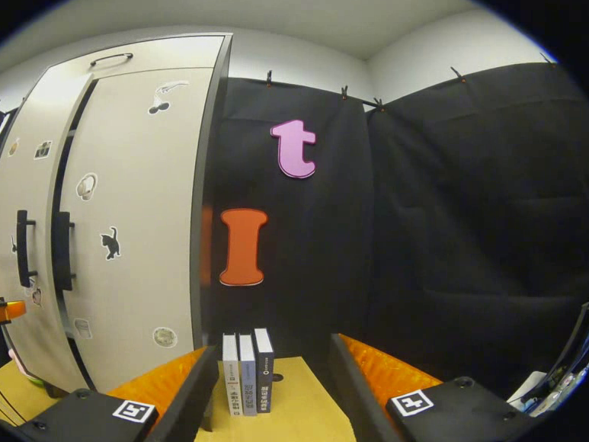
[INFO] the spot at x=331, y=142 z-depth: 104.3 centimeters
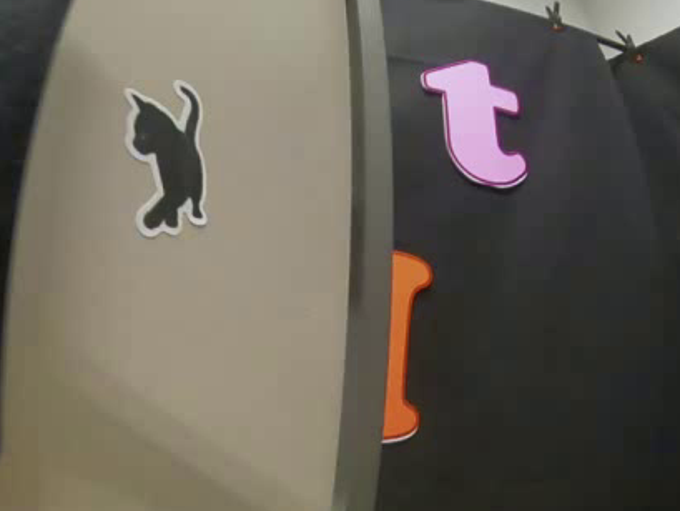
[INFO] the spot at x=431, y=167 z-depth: 86.6 centimeters
